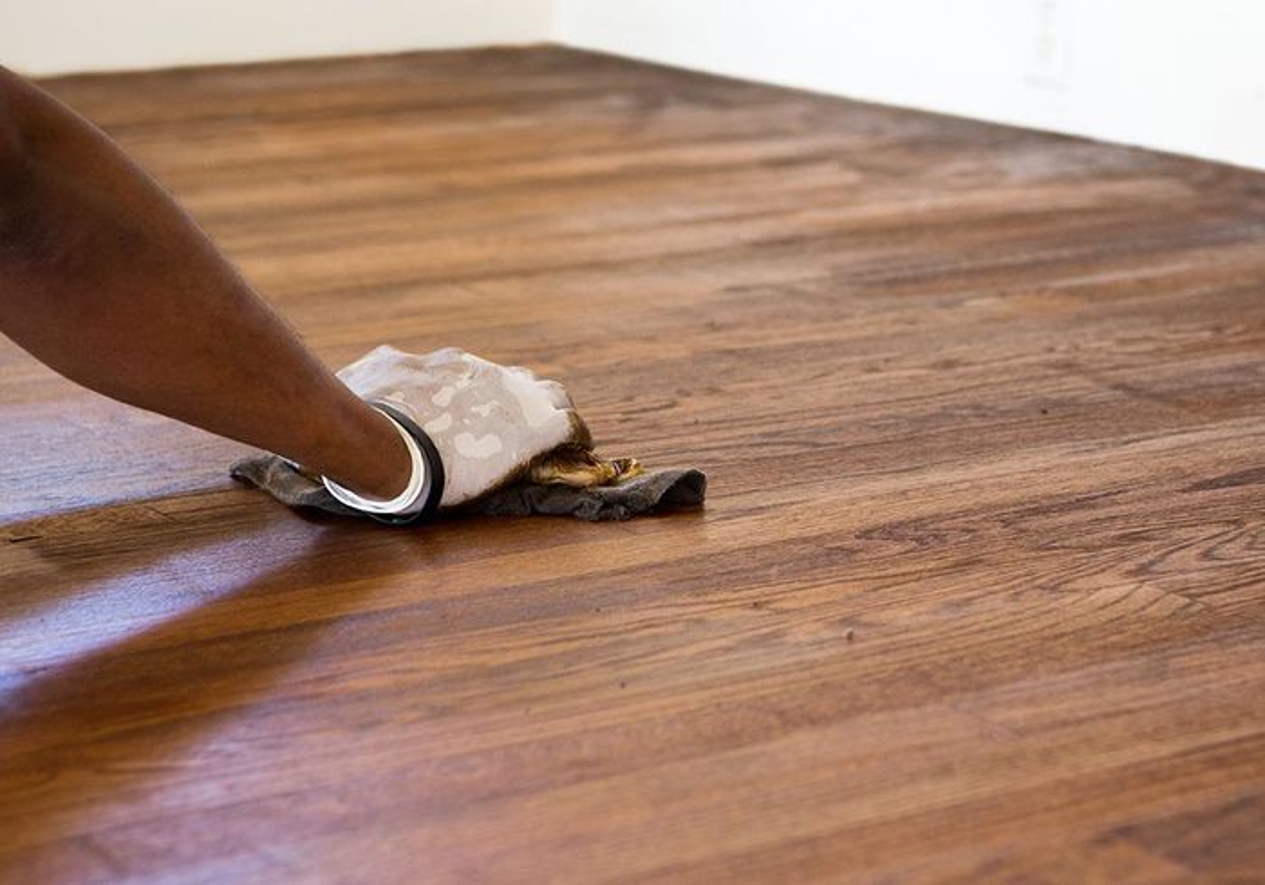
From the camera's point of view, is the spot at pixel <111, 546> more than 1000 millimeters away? yes
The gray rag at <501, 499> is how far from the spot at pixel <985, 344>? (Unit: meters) 0.484 meters
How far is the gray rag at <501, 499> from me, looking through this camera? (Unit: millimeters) 1642 millimeters
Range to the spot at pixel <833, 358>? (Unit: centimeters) 198.0 centimeters
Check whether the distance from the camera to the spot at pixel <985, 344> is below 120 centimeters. no
